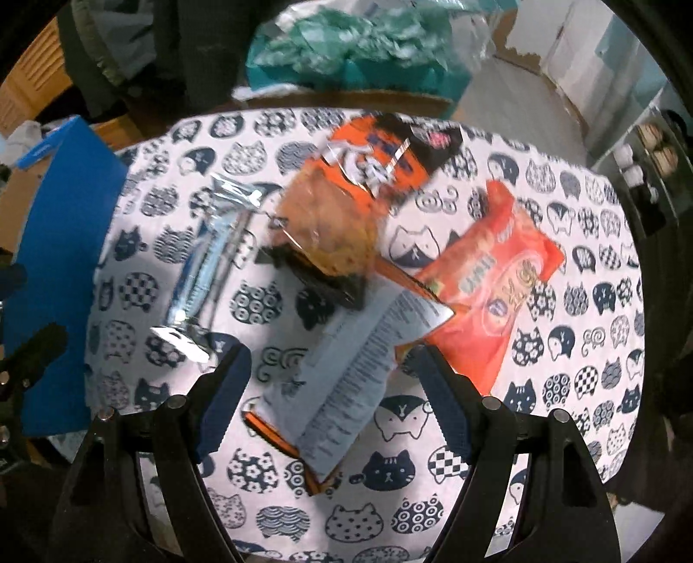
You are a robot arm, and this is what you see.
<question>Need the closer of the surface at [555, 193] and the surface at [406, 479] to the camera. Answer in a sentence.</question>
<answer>The nearer to the camera, of the surface at [555, 193] and the surface at [406, 479], is the surface at [406, 479].</answer>
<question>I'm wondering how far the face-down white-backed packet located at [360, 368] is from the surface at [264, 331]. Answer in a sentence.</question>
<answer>The distance of the surface at [264, 331] from the face-down white-backed packet located at [360, 368] is about 8.5 cm.</answer>
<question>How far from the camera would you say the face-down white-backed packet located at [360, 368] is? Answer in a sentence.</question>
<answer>The range from the camera to the face-down white-backed packet located at [360, 368] is 14.0 cm.</answer>
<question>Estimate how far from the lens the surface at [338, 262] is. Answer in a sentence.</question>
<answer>The surface at [338, 262] appears at a camera distance of 14.3 cm.</answer>
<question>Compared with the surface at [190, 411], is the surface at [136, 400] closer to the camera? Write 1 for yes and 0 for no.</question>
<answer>0</answer>
